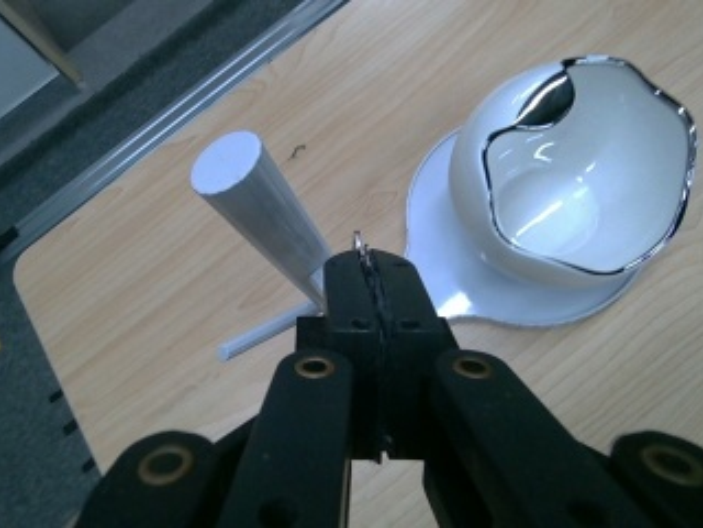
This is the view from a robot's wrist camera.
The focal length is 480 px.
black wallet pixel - not found
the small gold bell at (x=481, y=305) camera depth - not in frame
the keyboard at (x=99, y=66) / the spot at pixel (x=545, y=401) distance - no keyboard in view
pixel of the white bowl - (x=581, y=174)
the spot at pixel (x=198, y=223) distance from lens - 40.4 centimetres
